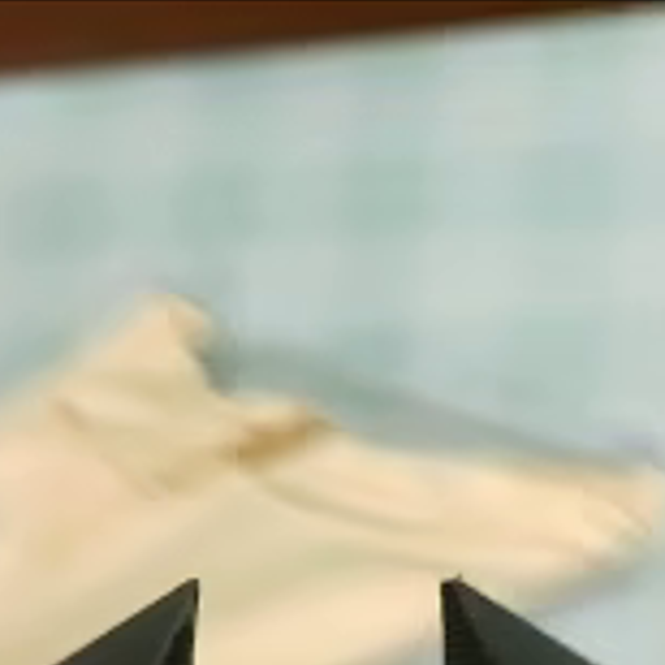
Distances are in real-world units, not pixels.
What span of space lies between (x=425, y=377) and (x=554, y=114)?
4.94 inches

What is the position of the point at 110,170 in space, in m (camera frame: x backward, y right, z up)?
(-0.481, -0.107, 0.077)

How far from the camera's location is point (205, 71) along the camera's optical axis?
48.1 cm

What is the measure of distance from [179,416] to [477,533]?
0.141 meters

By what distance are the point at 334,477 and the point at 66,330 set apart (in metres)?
0.149

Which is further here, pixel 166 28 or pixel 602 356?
pixel 166 28

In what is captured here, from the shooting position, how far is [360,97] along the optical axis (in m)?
0.459

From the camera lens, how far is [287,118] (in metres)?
0.466

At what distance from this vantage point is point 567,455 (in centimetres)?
39.3

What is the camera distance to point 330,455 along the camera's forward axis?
1.372 feet

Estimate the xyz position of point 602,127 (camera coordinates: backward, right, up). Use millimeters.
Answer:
(-426, 113, 85)

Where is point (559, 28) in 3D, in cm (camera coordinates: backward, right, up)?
(-44.3, 9.8, 13.1)

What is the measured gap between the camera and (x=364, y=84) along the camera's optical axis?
18.10 inches

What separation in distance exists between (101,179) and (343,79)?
12.4 cm

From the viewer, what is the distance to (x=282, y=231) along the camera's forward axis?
1.478ft

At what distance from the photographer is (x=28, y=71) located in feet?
1.665

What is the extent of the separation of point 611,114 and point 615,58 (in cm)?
2.5

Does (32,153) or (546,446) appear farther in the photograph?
(32,153)

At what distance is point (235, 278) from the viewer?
450mm
